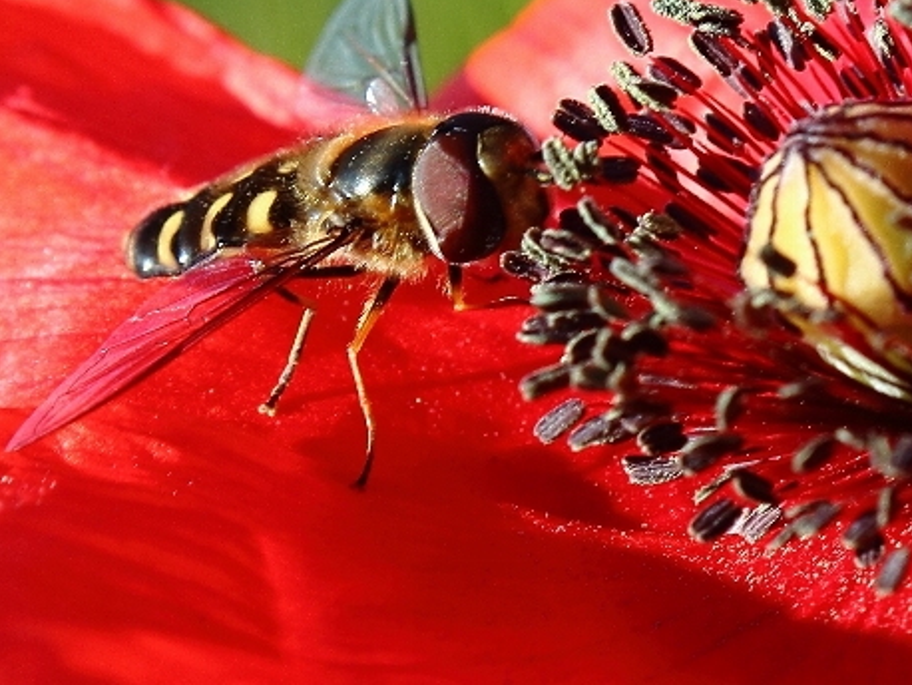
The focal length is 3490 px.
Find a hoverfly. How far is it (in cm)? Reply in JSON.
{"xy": [323, 214], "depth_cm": 9.0}
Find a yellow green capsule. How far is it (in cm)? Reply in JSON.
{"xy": [885, 245], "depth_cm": 8.2}
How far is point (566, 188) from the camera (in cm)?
8.9
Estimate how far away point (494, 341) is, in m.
0.093
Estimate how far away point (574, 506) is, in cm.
8.7
